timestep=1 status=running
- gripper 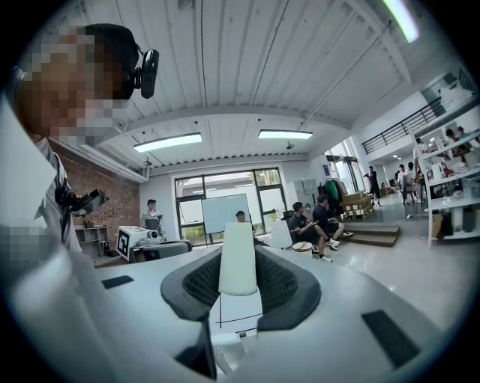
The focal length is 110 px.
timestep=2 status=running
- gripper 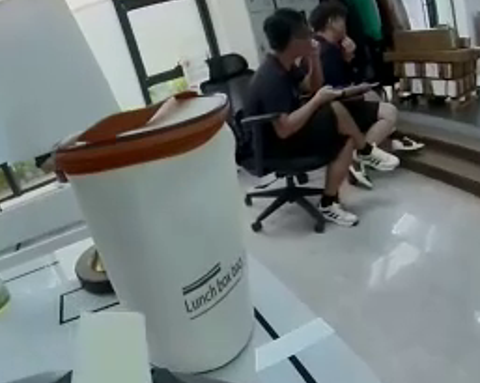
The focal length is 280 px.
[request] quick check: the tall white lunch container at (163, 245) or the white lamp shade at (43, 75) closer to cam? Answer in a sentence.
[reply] I'd say the tall white lunch container.
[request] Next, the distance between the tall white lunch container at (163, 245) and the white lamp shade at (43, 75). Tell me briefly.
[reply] Roughly 0.22 m.
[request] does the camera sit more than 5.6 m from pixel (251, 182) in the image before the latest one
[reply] no
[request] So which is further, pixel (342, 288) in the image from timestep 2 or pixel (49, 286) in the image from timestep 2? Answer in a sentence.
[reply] The more distant is pixel (342, 288) in the image from timestep 2.
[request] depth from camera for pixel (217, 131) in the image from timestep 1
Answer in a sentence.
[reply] I'd estimate 2.12 m.
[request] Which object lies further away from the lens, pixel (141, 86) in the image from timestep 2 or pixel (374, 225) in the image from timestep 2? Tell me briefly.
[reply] Pixel (141, 86) in the image from timestep 2.
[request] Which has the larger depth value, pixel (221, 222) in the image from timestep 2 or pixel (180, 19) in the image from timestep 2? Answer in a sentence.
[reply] That's pixel (180, 19) in the image from timestep 2.
